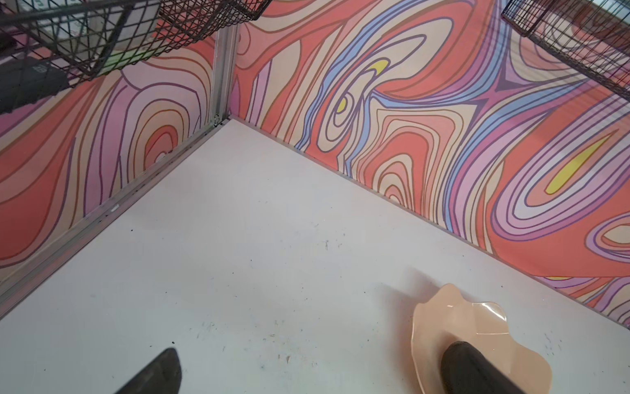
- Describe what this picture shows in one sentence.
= A peach-coloured dish with a wavy edge sits on a scuffed white surface near the dark tips of a gripper, with colourful swirl-patterned panels and black wire baskets behind.
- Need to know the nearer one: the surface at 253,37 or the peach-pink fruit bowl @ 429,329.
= peach-pink fruit bowl @ 429,329
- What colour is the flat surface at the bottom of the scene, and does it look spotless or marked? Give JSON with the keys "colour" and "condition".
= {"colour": "white", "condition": "marked"}
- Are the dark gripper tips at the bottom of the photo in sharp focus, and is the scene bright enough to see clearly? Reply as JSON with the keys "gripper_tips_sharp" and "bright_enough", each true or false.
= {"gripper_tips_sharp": false, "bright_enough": true}
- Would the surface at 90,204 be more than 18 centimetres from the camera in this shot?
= yes
